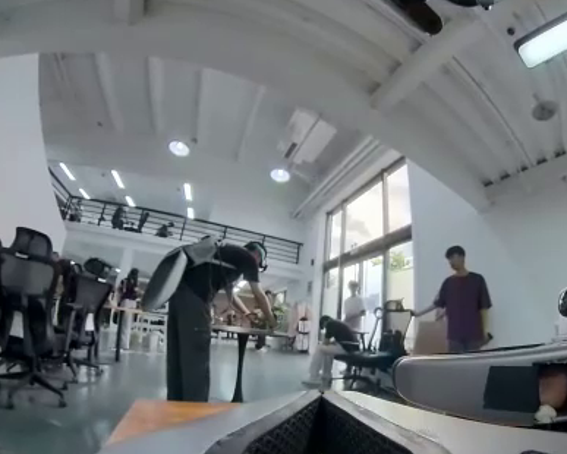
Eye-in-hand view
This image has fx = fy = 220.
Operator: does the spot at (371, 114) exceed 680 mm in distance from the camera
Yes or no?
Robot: yes
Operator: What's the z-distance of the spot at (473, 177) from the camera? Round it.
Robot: Somewhere near 212 cm.
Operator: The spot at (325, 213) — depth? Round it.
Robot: The camera is 706 cm from the spot at (325, 213).
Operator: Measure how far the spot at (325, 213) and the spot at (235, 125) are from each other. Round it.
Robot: Approximately 367 cm.
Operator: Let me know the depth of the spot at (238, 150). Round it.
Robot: Around 685 cm.
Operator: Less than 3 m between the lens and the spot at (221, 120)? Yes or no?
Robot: no
